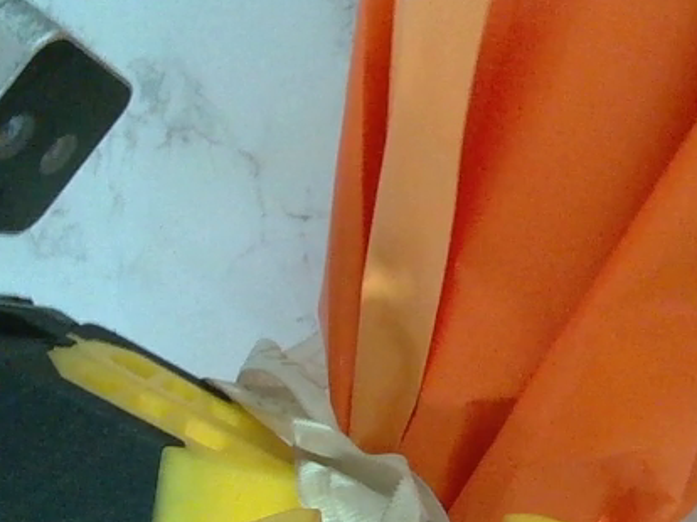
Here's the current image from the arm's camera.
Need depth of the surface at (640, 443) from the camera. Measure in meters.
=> about 0.112 m
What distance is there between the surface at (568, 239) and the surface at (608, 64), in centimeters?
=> about 3.3 cm
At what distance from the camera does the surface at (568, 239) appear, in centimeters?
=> about 12.1 cm
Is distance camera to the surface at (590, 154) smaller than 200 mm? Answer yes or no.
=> yes
